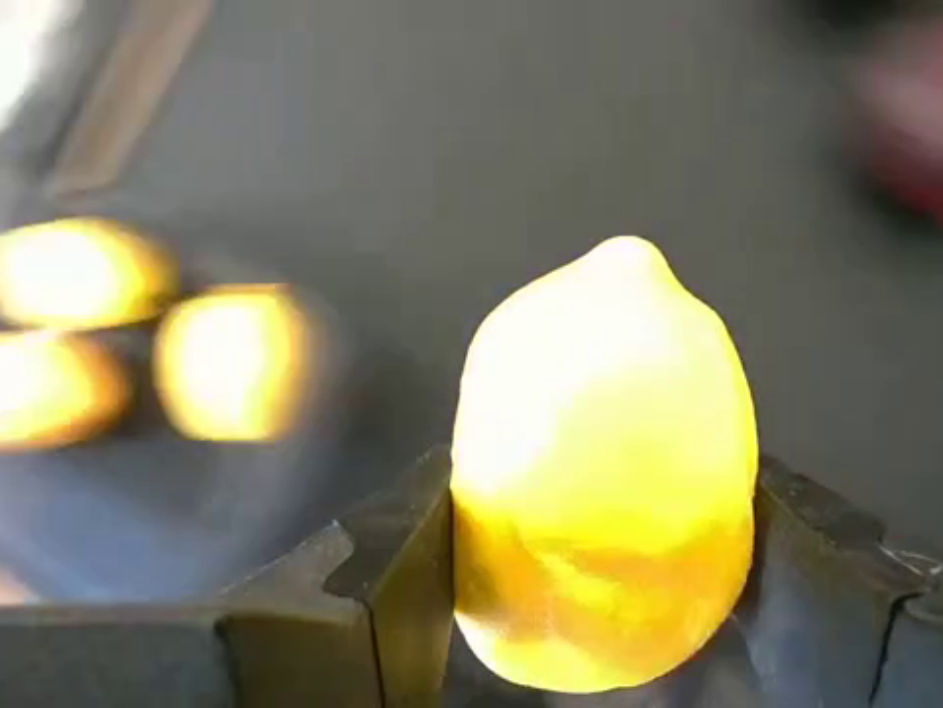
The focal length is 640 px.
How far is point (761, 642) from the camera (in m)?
0.087
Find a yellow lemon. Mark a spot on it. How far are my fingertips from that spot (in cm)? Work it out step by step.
Where the fingertips would meet: at (591, 472), depth ≈ 11.0 cm
Yellow lemon: at (608, 435), depth ≈ 8.0 cm
Ahead = object depth − fingertip depth = 8.0 − 11.0 = -3.0 cm
Right of the fingertips ≈ -0.1 cm
Down from the fingertips ≈ -1.0 cm
Straight-line distance = √(ahead² + right² + down²) = √((-3.0)² + (-0.1)² + (-1.0)²) = 3.2 cm
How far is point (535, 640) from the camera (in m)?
0.086
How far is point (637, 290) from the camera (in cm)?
9.0
